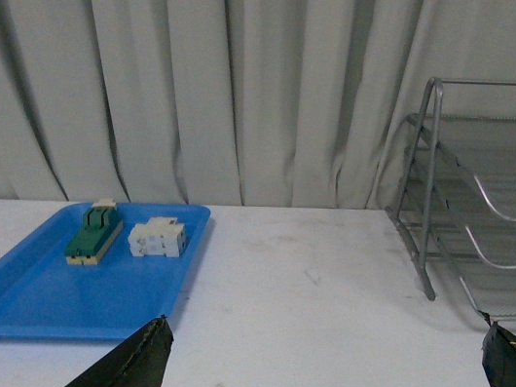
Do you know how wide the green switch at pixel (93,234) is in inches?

2 inches.

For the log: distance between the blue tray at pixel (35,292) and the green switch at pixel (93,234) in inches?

4 inches.

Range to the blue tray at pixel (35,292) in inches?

20 inches.

